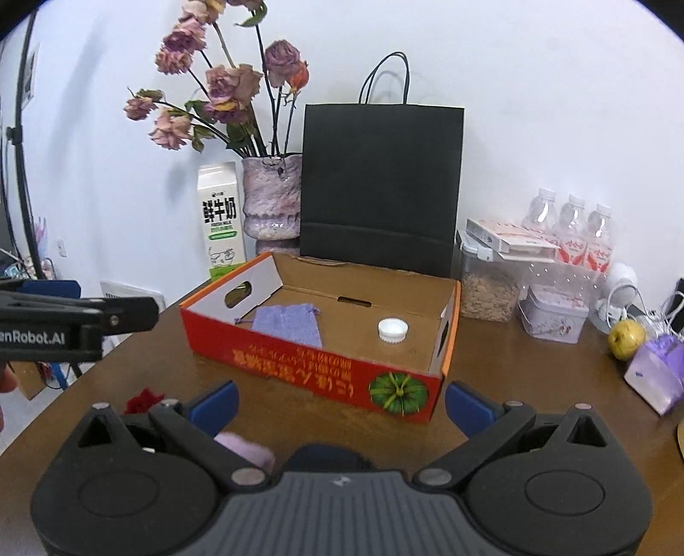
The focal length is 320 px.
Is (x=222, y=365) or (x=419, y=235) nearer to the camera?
(x=222, y=365)

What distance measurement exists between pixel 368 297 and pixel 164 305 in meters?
0.73

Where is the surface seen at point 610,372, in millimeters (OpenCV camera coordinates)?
(414, 99, 356)

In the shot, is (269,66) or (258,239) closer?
(269,66)

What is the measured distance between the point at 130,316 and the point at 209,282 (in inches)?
19.50

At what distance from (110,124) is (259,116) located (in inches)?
23.92

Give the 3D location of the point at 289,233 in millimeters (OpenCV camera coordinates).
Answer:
(-94, -129, 529)

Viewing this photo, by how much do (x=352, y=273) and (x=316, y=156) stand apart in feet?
0.65

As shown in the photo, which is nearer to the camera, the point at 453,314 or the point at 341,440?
the point at 341,440

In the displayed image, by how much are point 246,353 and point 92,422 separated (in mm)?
292

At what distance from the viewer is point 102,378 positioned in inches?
13.34

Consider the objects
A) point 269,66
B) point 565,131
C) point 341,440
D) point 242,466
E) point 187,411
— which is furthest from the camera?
point 565,131

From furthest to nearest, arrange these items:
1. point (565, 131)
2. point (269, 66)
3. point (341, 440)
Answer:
point (565, 131), point (269, 66), point (341, 440)

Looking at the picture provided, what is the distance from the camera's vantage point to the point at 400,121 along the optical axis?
1.297 feet

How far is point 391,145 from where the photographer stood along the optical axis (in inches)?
16.43

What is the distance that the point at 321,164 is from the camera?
466 mm

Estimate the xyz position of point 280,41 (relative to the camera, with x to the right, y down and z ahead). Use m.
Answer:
(-0.089, -0.371, 0.318)

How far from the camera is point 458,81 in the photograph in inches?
16.51

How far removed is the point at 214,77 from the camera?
1.082 ft

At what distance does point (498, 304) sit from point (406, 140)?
0.29 metres

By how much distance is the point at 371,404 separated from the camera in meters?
0.32

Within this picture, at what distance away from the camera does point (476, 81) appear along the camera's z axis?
0.41 meters

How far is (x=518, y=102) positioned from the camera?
401 mm
